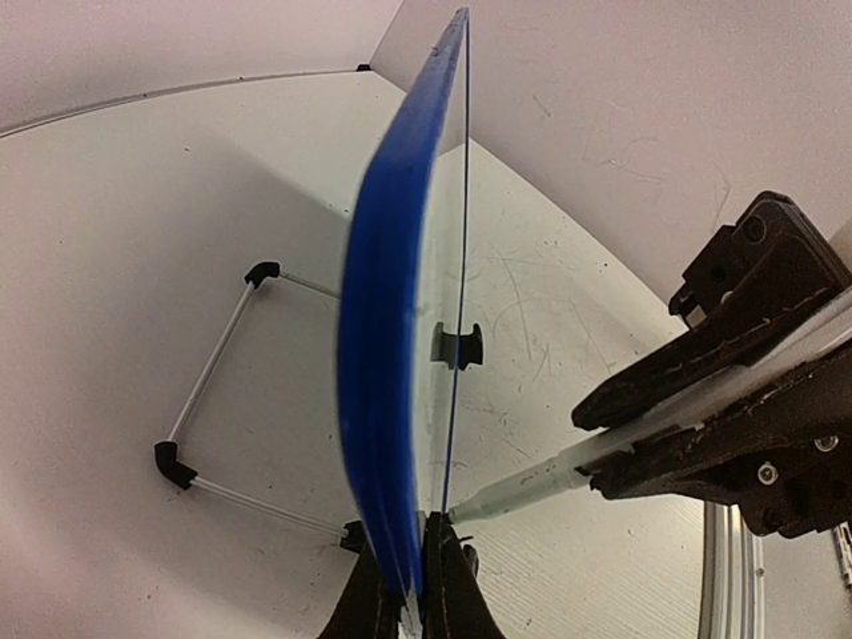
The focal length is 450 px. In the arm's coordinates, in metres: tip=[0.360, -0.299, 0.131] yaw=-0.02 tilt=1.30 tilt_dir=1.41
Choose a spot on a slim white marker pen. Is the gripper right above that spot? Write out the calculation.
Slim white marker pen: at (526, 490)
Going straight down, the gripper lands at: (286, 609)
Gap right in the picture ≈ 0.020 m
Gap up in the picture ≈ 0.009 m
Picture right, in the arm's axes = (cos(yaw), sin(yaw)) = (cos(-0.02), sin(-0.02)) = (1.000, -0.020)
Picture up, in the arm's axes = (-sin(yaw), cos(yaw)) = (0.020, 1.000)
Move = gap right × picture right + gap up × picture up = 0.020 × (1.000, -0.020) + 0.009 × (0.020, 1.000) = (0.020, 0.009) m
Goal = tip + move = (0.360, -0.299) + (0.020, 0.009) = (0.380, -0.290) m
Length of the move = √(0.020² + 0.009²) = 0.022 m
Lined up (within 0.02 m)? 0.022 ≥ 0.02, so no
